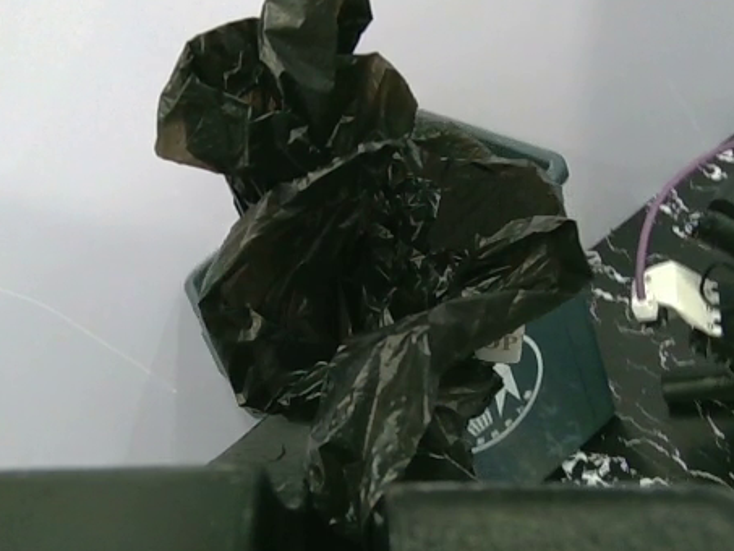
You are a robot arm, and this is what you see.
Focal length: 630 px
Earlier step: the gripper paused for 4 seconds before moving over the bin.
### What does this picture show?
A crumpled black plastic bag lines a dark green bin standing against a pale surface, with a black marbled surface and a purple cable to the right.

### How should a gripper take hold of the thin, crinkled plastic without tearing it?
Pinch a gathered fold and lift slowly.

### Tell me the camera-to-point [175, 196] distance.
The camera is 63.9 centimeters from point [175, 196].

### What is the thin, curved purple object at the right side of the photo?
It is a cable going into a white connector.

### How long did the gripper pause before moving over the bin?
4 seconds

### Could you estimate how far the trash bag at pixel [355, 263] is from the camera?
It's roughly 10.4 centimeters from the lens.

